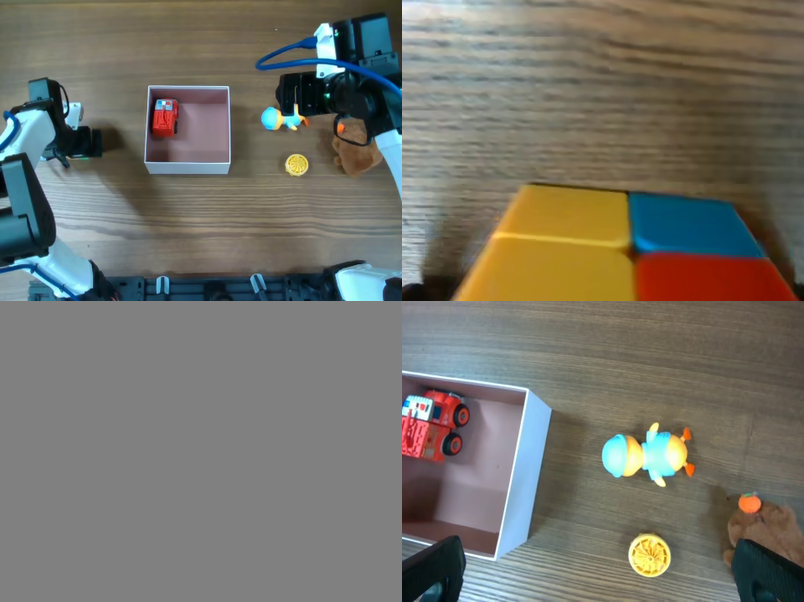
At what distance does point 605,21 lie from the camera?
0.077m

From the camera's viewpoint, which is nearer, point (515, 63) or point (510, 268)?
point (510, 268)

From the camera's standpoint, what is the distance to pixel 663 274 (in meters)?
0.061

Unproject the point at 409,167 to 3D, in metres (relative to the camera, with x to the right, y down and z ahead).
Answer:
(-0.045, 0.004, 0.087)

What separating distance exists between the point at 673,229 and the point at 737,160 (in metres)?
0.024

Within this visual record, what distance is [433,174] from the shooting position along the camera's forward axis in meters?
0.088

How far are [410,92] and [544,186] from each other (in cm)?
3.5

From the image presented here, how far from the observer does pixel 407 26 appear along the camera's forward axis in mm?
79

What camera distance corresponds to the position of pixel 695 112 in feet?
0.267

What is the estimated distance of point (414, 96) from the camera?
8.3 cm

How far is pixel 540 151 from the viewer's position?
0.085m

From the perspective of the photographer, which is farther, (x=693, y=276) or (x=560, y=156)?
(x=560, y=156)

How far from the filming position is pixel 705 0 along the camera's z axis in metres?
0.075

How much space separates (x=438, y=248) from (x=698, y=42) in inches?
3.10

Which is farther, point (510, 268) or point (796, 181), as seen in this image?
point (796, 181)

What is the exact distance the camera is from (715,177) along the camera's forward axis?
85 mm

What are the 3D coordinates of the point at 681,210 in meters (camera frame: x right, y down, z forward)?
(0.017, 0.013, 0.081)

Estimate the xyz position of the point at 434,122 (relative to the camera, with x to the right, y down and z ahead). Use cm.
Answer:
(-3.7, -0.6, 8.4)

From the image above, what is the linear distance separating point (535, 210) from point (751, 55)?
55 millimetres

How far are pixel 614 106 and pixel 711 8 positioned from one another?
2.7cm
